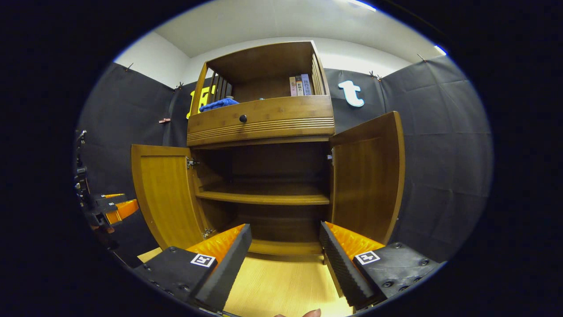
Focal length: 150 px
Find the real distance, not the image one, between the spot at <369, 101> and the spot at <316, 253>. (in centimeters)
The distance is about 125.4 cm.
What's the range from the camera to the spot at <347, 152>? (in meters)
Approximately 0.287 m.
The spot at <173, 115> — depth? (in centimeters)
Looks like 99.5 cm.
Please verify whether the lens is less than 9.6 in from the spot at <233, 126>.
no
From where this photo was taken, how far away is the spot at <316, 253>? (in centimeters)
Around 45.1 cm.
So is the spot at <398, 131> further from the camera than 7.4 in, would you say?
no
